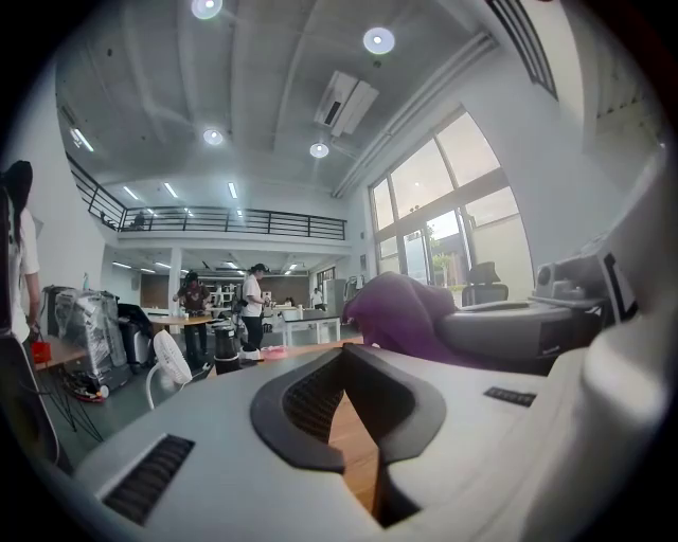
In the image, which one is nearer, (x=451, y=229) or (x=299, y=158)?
(x=451, y=229)

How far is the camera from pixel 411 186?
3.254 metres

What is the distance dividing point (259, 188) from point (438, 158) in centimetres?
492.3

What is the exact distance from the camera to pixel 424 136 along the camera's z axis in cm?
268.6

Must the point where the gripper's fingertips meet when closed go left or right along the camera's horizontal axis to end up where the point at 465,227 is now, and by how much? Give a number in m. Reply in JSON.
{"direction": "right", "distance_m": 2.059}

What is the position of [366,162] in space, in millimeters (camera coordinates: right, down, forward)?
(678, -2812, 3822)

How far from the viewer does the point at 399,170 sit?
354.3cm

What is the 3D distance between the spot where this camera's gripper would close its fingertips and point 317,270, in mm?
6552

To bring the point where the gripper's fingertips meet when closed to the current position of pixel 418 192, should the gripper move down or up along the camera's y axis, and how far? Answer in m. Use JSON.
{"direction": "up", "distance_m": 1.675}

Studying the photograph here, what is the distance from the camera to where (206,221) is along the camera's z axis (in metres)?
3.620

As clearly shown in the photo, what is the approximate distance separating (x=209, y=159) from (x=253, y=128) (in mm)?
1843

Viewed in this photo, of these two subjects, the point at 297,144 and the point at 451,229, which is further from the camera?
the point at 297,144

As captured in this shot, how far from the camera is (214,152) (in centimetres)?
367.4

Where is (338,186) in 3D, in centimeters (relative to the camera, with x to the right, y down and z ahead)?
(-7.4, -264.6, 494.1)

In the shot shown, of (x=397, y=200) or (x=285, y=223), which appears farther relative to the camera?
(x=285, y=223)

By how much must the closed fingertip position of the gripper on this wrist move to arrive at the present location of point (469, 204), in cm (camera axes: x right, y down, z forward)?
(214.7, -109.5, 203.6)

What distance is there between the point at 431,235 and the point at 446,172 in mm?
1270

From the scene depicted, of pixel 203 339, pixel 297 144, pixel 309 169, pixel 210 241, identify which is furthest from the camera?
pixel 309 169

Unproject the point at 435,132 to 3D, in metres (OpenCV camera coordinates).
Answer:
(1.961, -2.774, 2.420)

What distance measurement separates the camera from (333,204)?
542.9 centimetres

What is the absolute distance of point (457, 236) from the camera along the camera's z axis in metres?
2.385

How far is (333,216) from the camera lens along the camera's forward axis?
534.4 centimetres

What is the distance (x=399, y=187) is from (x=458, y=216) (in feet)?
5.784

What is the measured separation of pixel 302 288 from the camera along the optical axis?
21.291 ft

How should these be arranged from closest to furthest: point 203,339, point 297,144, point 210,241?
point 203,339, point 210,241, point 297,144

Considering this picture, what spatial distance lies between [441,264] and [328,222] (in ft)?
12.132

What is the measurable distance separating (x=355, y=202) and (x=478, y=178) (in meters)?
3.542
